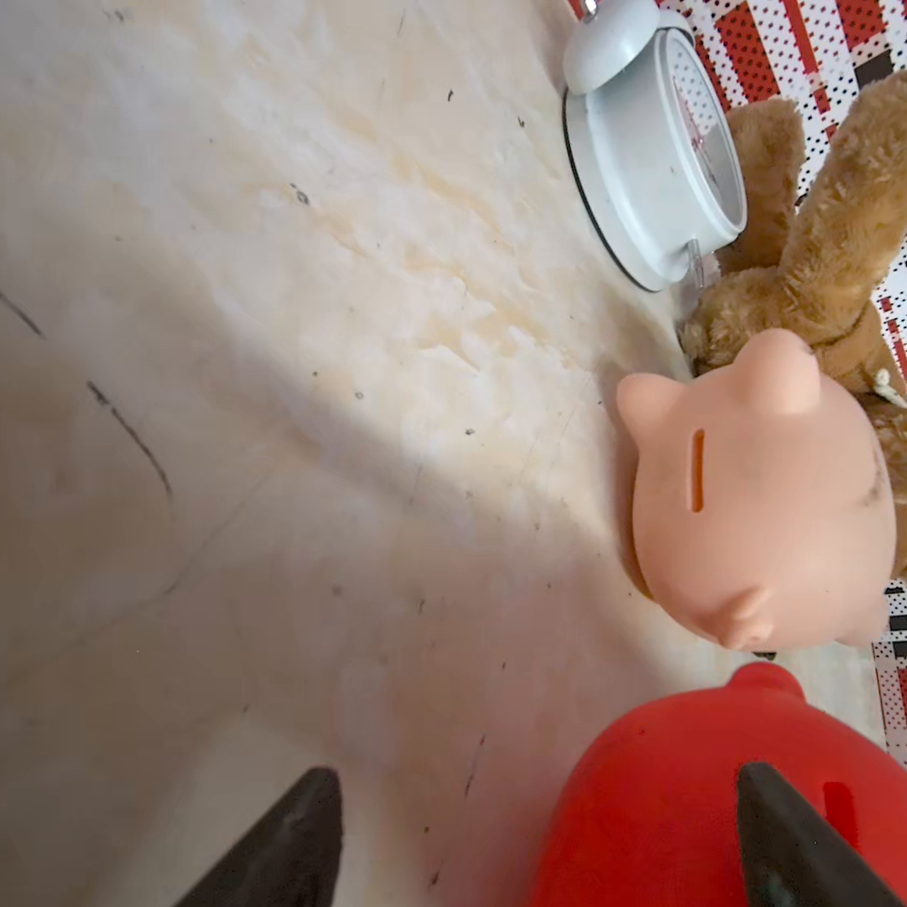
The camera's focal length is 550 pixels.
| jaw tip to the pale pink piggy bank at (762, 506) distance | 129 millimetres. |
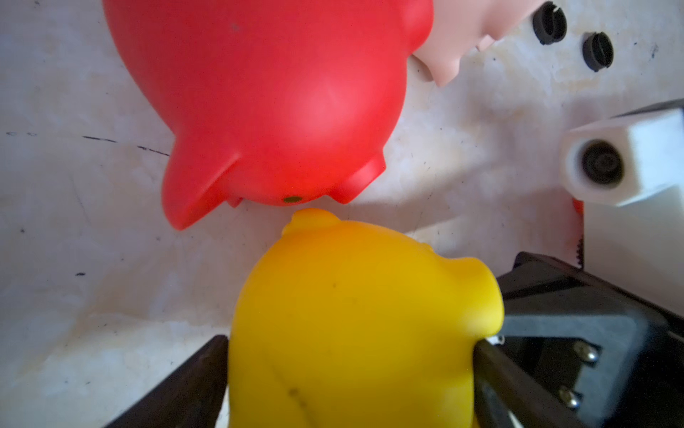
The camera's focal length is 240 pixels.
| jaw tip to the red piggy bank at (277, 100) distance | 86 millimetres. |
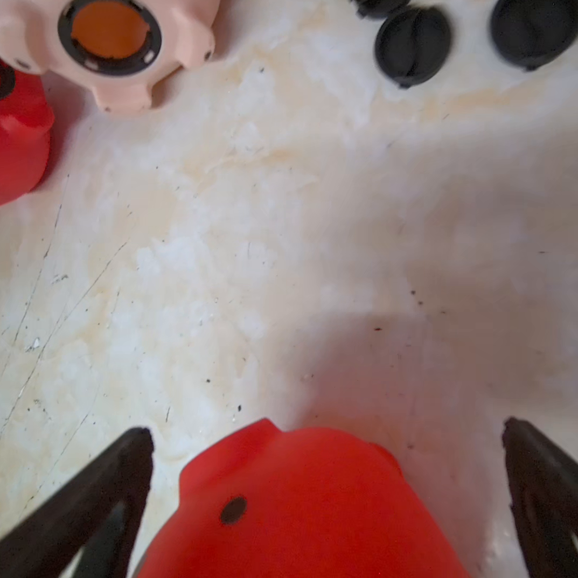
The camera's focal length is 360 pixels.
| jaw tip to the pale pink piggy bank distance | 198 millimetres. |
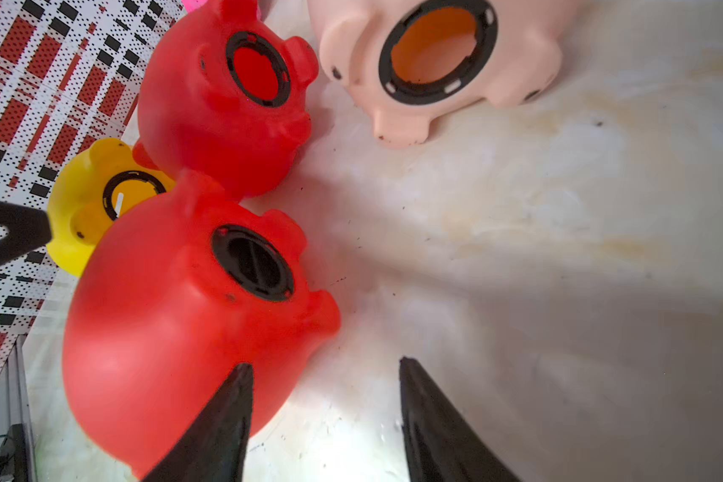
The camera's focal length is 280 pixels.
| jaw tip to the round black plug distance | 53 millimetres. |
